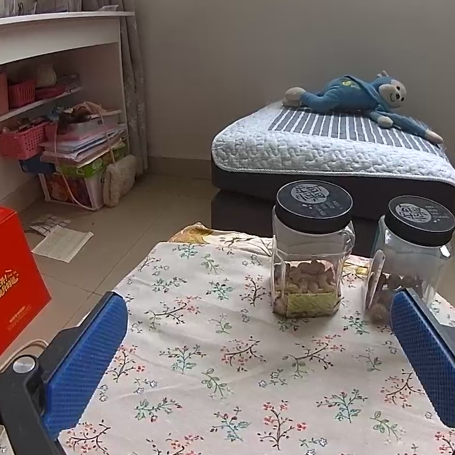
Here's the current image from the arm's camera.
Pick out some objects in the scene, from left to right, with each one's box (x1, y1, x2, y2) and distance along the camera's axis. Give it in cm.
pink plastic basket: [8, 79, 36, 109]; 91.3 cm
clear jar with black lid: [272, 180, 355, 318]; 35.9 cm
blue monkey plush toy: [282, 72, 443, 144]; 88.0 cm

